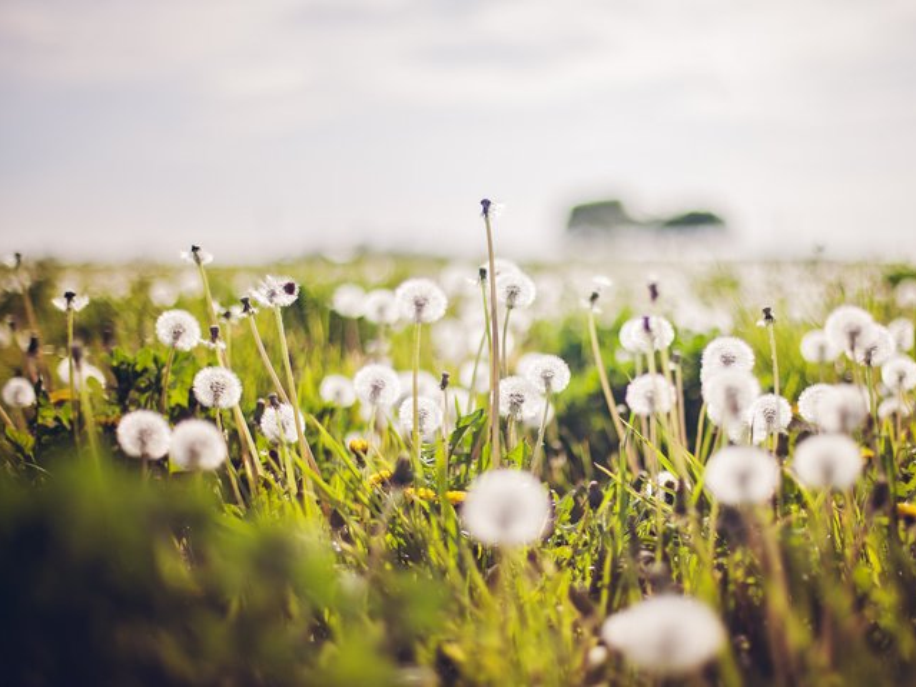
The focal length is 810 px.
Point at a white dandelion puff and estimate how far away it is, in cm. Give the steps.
Position in the image: (666, 634)
Edges: (603, 633), (724, 636)
Size in pixels = √((724 − 603)² + (636 − 633)²) = 121 px
True size ≈ 4.5 cm
Distance = focal length × true size / size in pixels = 810 × 4.5 / 121 = 30.1 cm
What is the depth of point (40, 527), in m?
0.294
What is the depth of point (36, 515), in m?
0.292
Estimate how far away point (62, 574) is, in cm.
29.0
